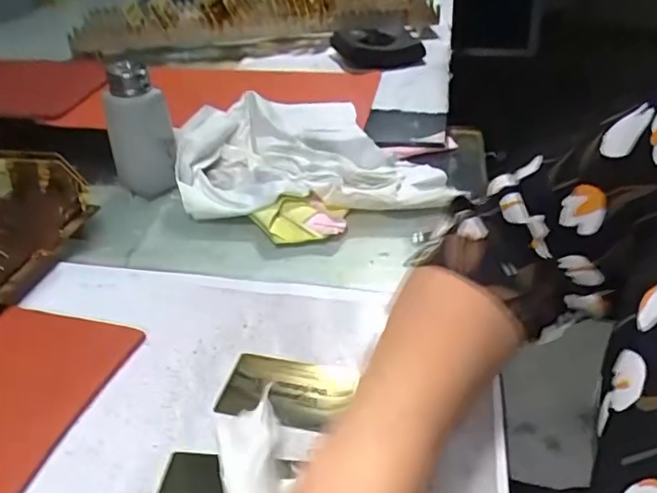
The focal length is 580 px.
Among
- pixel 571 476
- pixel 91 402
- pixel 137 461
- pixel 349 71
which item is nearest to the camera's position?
pixel 137 461

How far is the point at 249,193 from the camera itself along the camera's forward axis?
0.567m

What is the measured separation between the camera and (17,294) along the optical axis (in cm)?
46.6

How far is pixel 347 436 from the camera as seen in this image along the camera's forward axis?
0.882 feet

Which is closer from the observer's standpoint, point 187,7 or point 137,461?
point 137,461

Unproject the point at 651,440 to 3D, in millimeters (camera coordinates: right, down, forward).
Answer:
(98, 59, 175)

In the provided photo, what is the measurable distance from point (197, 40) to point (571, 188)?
0.845 metres

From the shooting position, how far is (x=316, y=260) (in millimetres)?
513

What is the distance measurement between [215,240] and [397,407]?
32.7 centimetres

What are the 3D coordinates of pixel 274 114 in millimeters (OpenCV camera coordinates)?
(-65, -158, 693)

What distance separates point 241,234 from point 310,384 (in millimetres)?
209

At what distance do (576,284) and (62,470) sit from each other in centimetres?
30.7

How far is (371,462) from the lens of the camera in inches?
9.50

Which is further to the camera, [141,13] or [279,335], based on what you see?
[141,13]

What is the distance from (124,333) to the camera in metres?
0.432

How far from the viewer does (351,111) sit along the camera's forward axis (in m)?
0.683

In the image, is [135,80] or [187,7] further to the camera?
[187,7]

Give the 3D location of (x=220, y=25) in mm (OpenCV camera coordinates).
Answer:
(-180, -369, 967)

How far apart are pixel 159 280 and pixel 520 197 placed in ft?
1.033

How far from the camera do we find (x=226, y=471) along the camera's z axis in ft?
1.071

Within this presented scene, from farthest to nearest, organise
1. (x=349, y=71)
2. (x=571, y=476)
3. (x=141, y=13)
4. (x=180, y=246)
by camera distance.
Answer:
(x=571, y=476), (x=141, y=13), (x=349, y=71), (x=180, y=246)

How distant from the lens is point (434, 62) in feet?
2.665

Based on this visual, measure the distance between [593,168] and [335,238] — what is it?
29.3 cm
